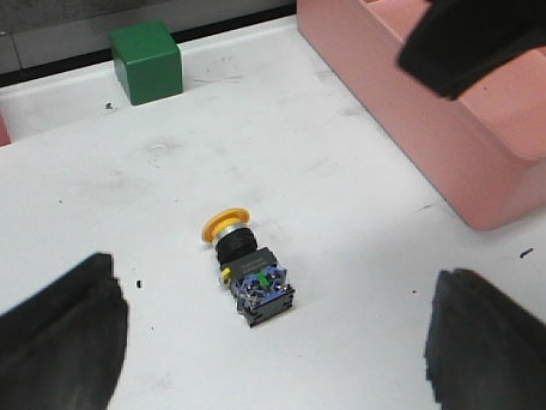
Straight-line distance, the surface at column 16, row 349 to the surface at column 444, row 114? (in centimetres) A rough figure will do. 40 centimeters
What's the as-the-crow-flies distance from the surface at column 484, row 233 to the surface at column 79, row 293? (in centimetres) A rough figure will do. 41 centimeters
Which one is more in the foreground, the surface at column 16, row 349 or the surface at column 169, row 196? The surface at column 16, row 349
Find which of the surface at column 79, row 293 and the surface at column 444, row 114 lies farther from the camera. The surface at column 444, row 114
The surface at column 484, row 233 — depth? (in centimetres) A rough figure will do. 46 centimeters
